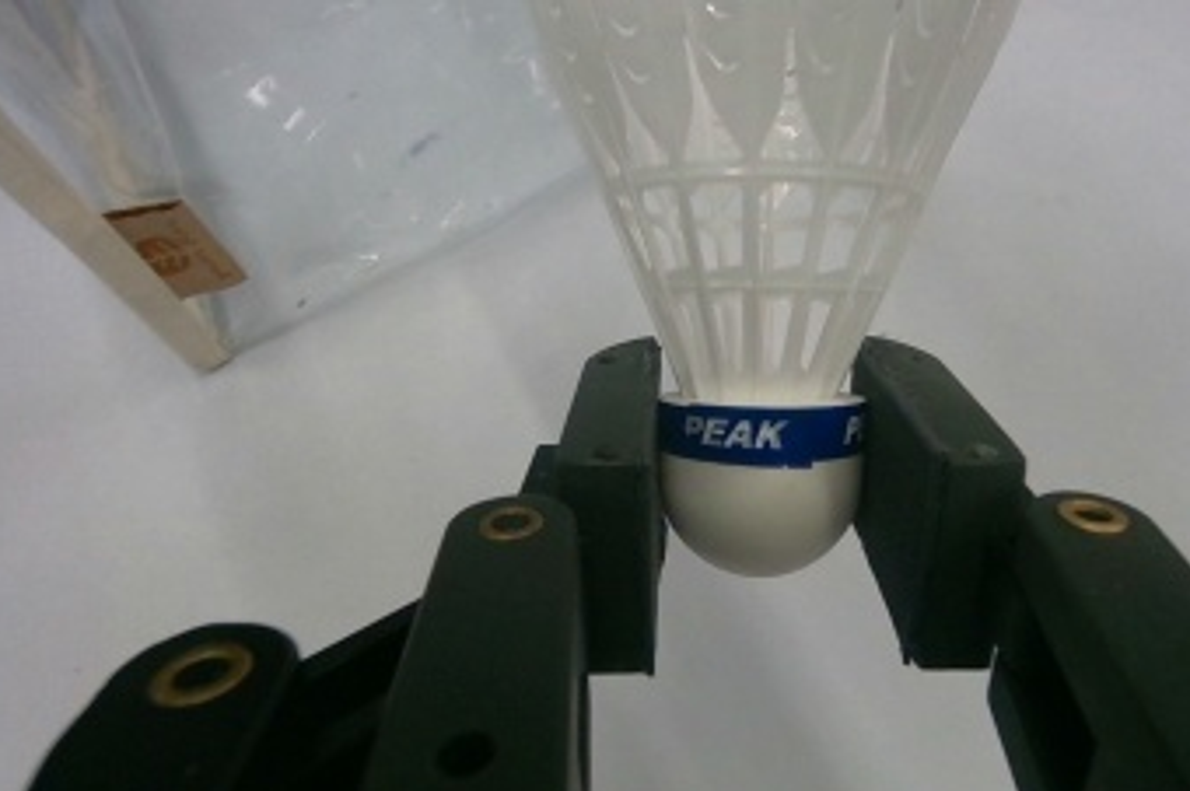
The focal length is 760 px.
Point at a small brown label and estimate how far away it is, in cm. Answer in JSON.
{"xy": [166, 232], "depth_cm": 18.4}
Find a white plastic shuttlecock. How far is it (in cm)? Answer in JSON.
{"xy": [768, 113], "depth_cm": 8.2}
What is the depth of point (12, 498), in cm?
21.9
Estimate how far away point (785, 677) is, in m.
0.185
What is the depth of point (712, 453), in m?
0.094
